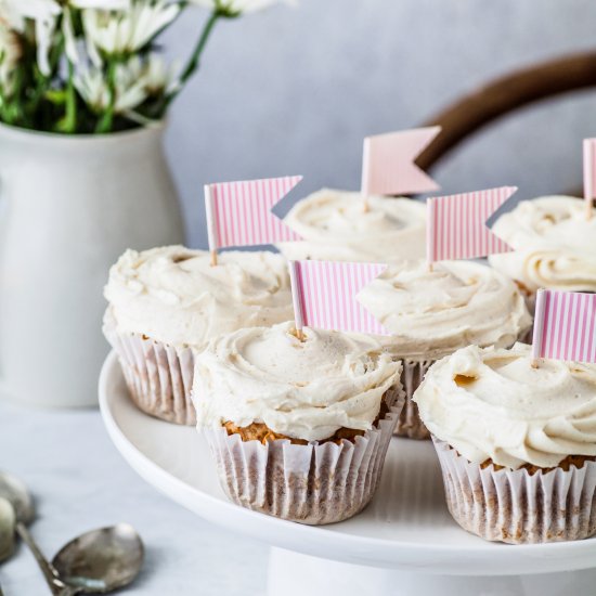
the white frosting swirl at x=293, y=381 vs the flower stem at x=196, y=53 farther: The flower stem.
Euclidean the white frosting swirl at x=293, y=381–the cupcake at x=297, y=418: 0.020 metres.
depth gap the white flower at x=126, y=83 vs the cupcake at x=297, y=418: 0.169 metres.
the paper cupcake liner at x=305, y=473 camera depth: 0.578 metres.
